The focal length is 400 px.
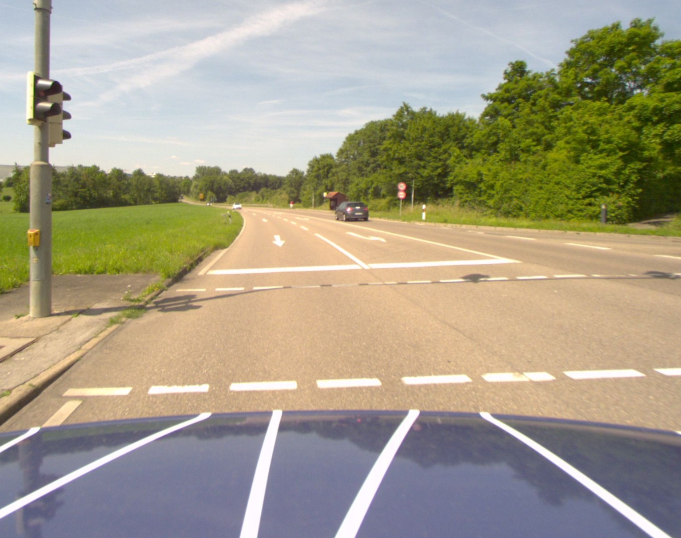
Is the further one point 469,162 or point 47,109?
point 469,162

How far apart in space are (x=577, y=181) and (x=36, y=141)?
26838 millimetres

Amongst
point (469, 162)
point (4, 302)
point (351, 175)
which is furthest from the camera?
point (351, 175)

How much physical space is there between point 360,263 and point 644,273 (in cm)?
583

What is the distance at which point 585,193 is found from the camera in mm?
24514

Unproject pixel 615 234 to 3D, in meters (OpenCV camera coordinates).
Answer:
(10.59, -1.52, 17.81)

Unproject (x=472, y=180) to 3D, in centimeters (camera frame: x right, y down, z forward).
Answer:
(1035, -729, 3382)

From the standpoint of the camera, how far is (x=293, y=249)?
14221 millimetres

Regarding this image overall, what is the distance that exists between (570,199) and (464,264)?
17986mm

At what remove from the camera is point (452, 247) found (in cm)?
1387

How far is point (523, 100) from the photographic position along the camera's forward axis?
2981 cm

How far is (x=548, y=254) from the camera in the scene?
12129mm

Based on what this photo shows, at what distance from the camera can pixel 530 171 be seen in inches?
1089

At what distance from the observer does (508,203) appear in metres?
30.0

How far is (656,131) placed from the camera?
778 inches

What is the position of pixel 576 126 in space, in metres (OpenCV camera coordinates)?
(13.68, -8.52, 25.31)

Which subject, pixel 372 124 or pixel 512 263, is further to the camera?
pixel 372 124

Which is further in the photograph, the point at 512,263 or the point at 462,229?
the point at 462,229

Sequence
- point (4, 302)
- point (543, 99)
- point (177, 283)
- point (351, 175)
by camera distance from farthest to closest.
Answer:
point (351, 175) > point (543, 99) > point (177, 283) > point (4, 302)

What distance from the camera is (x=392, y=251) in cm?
1300

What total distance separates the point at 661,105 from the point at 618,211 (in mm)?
6089

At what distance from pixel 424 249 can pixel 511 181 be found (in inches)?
760

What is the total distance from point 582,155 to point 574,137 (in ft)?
3.71
